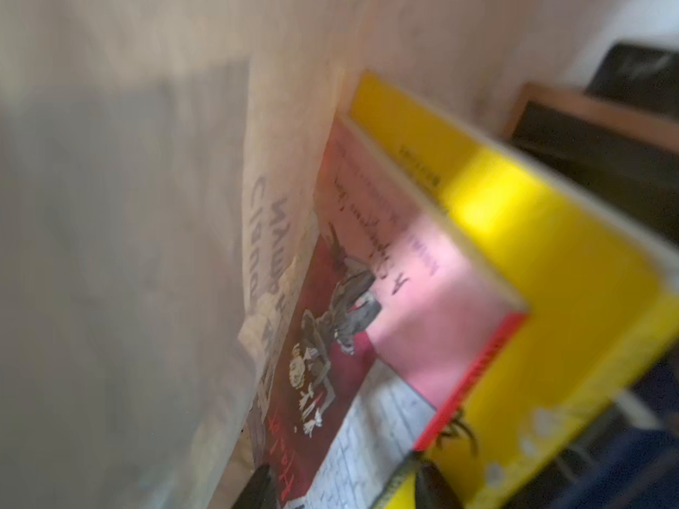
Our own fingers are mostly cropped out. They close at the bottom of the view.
Operator: Along the tool's pointing axis, how far past the tip is the red-and-white book at column 333, row 412?
[A] 17.0 centimeters
[B] 3.6 centimeters
[C] 7.8 centimeters
Robot: B
Operator: how much to move the arm left or right and up or down so it lines up with the yellow book at column 557, row 300
[A] left: 4.0 centimeters; up: 5.4 centimeters
[B] left: 4.0 centimeters; down: 5.4 centimeters
[C] right: 4.0 centimeters; down: 5.4 centimeters
[D] right: 4.0 centimeters; up: 5.4 centimeters
Robot: D
Operator: sideways move needed to align with the red-and-white book at column 333, row 412?
Robot: Left: 0.3 centimeters
